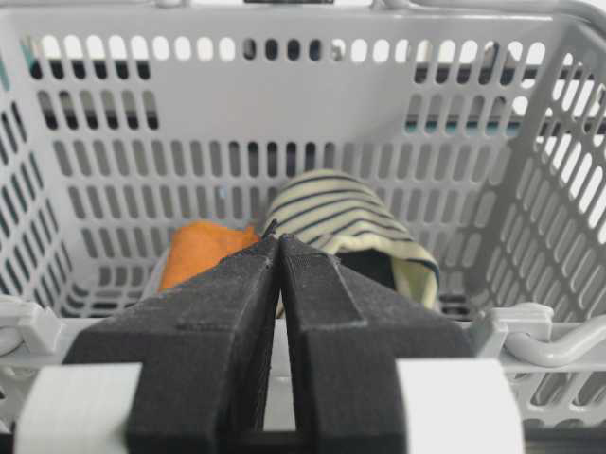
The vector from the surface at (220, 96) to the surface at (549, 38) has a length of 9.0 inches.
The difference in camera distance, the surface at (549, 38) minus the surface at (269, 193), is -4.0 inches.
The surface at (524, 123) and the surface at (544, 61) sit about 2.1 inches from each other.
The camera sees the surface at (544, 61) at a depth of 16.7 inches.
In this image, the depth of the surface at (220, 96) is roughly 17.0 inches.
